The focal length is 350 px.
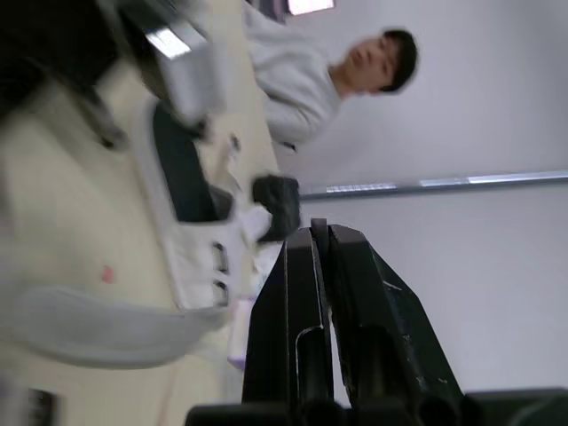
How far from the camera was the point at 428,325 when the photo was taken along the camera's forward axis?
0.064 m

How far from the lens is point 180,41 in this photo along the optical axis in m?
0.117

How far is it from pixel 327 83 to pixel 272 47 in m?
0.182

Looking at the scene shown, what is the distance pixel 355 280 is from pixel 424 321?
0.048 feet

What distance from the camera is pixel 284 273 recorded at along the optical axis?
0.075 m

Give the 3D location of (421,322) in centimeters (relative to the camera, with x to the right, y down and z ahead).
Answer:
(2.5, 2.0, 6.4)

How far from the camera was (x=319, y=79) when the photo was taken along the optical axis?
97.5cm

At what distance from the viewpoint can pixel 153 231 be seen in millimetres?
280

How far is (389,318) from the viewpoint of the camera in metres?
0.062

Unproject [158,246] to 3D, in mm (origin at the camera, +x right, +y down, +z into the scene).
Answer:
(-106, 24, 286)

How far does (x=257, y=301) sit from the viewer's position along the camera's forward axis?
7.2 centimetres

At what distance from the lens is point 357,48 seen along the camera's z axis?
936 millimetres

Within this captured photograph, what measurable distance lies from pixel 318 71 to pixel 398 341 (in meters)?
1.009

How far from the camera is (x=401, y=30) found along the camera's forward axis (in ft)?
3.038

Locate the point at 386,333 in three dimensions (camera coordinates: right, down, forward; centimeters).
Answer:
(1.7, 2.0, 6.0)

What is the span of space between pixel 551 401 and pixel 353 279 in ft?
0.114
